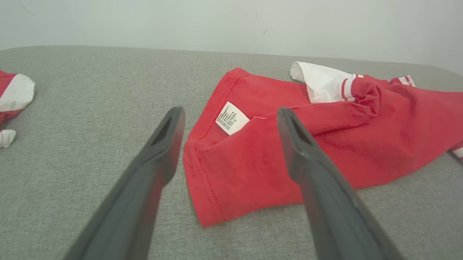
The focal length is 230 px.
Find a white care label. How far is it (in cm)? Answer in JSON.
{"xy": [231, 119], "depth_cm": 23.2}
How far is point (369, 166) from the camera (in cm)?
22.5
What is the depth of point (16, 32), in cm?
55.4
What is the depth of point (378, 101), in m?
0.248
